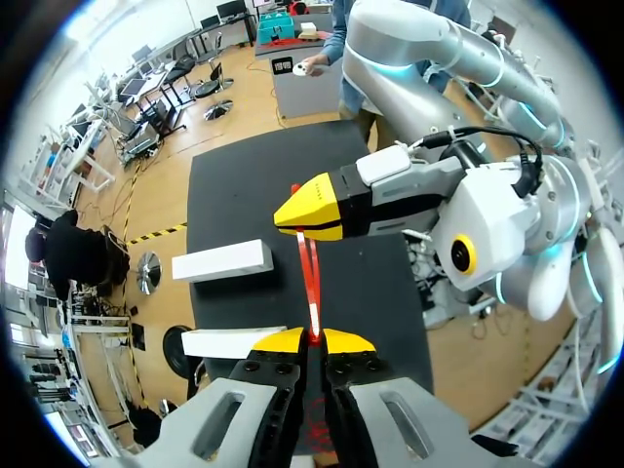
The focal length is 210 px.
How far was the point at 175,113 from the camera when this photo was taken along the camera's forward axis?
6.201ft

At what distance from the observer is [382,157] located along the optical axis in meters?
0.11

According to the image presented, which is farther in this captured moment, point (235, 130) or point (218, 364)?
point (235, 130)

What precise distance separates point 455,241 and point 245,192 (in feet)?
2.13

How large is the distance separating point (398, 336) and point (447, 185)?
532 millimetres

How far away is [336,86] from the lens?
4.631 feet

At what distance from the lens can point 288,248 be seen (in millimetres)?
596

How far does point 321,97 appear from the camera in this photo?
5.011 feet

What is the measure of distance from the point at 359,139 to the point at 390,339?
693 millimetres

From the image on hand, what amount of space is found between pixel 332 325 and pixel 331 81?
5.852ft

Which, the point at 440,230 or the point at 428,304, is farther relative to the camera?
the point at 428,304

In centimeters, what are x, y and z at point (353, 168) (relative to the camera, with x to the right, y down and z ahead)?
(2.3, -4.7, 12.6)

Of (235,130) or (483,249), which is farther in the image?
(235,130)

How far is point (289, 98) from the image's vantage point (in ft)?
4.87

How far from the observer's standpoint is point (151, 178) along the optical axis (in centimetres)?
163.0

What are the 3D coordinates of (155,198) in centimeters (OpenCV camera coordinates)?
(-160.1, -42.6, 155.7)

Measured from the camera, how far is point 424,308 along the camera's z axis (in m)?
1.11

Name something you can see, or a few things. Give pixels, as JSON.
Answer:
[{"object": "thin red tape", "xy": [310, 278]}]
